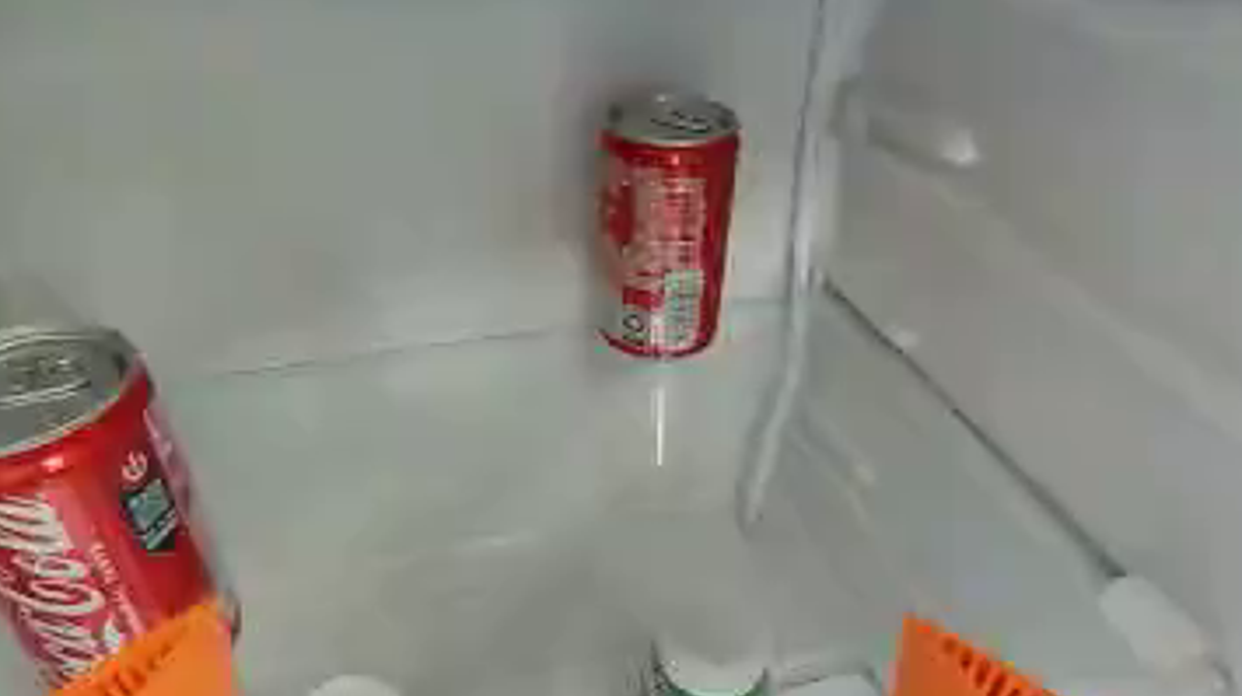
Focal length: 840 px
Estimate depth: the red can at pixel <666, 145>.
A) 0.64 m B) 0.32 m
B) 0.32 m
The red can at pixel <666, 145> width?
A) 0.08 m B) 0.20 m C) 0.13 m D) 0.05 m
D) 0.05 m
Length of the red can at pixel <666, 145> (longest side)?
A) 0.43 m B) 0.21 m C) 0.11 m D) 0.05 m
C) 0.11 m
